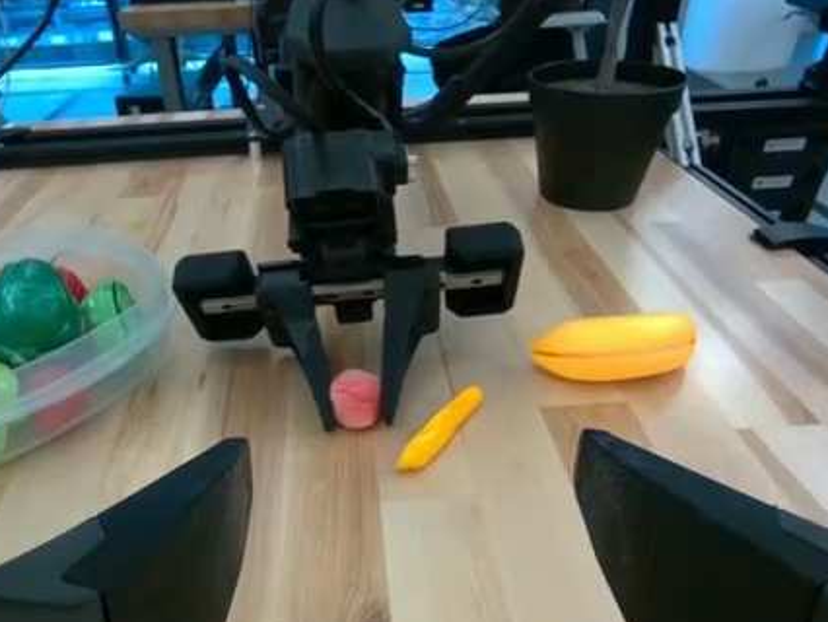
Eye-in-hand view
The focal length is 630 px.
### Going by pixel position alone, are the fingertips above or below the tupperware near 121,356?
below

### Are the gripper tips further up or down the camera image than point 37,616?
up

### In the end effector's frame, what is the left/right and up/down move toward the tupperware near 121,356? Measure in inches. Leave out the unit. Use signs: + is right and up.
[-5.0, -2.1]

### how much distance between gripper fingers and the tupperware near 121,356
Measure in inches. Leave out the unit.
9.5

